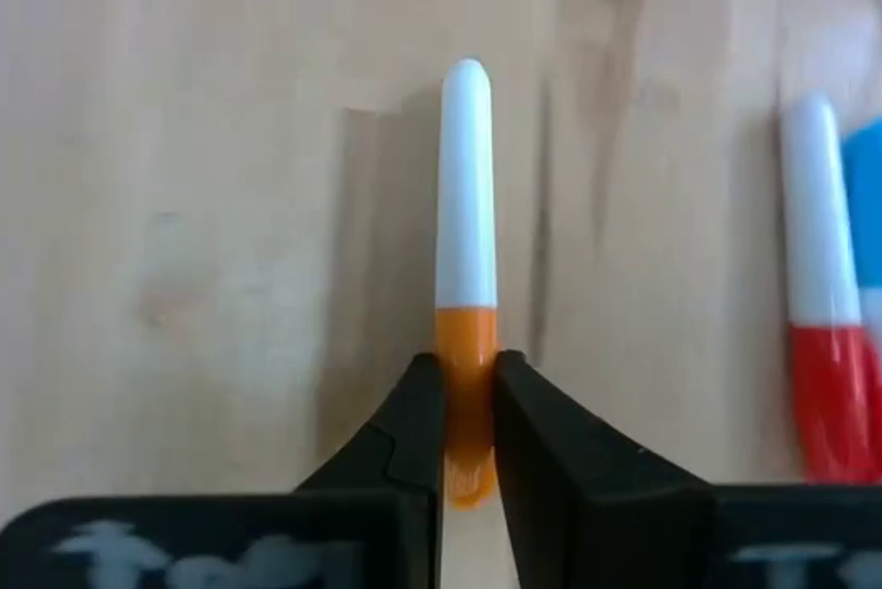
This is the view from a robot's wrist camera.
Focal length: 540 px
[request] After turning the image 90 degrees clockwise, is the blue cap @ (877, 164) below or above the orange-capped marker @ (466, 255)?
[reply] below
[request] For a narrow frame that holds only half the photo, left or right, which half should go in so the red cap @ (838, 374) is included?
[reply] right
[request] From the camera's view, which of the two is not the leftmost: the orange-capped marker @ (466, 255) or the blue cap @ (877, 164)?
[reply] the blue cap
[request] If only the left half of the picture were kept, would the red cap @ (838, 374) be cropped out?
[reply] yes
